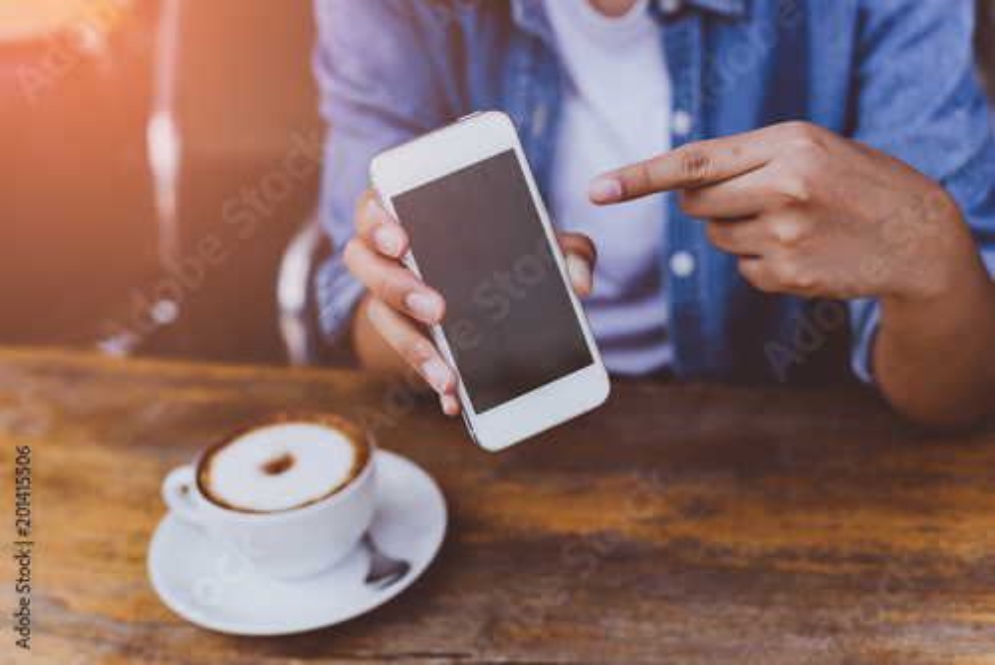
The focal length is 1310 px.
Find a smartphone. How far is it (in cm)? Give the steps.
Pixel: (494, 279)
Edges: (438, 132), (550, 427)
Size in the image = √((550 − 438)² + (427 − 132)²) = 316 px
True size ≈ 13.8 cm
Distance from the camera = focal length × true size / size in the image = 1310 × 13.8 / 316 = 57.2 cm
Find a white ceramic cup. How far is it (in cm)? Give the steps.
Pixel: (285, 526)
Edges: (166, 502), (371, 520)
Size in the image = √((371 − 166)² + (520 − 502)²) = 206 px
True size ≈ 9.0 cm
Distance from the camera = focal length × true size / size in the image = 1310 × 9.0 / 206 = 57.2 cm
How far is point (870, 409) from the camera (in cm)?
70.6
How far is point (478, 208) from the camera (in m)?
0.571
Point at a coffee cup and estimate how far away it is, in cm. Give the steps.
Pixel: (281, 490)
Edges: (164, 498), (373, 484)
Size in the image = √((373 − 164)² + (498 − 484)²) = 209 px
True size ≈ 9.3 cm
Distance from the camera = focal length × true size / size in the image = 1310 × 9.3 / 209 = 58.3 cm
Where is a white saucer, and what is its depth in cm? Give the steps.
Pixel: (305, 596)
Edges: (164, 602), (444, 524)
Size in the image = √((444 − 164)² + (602 − 524)²) = 291 px
True size ≈ 13.3 cm
Distance from the camera = focal length × true size / size in the image = 1310 × 13.3 / 291 = 59.9 cm
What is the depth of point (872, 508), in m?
0.626
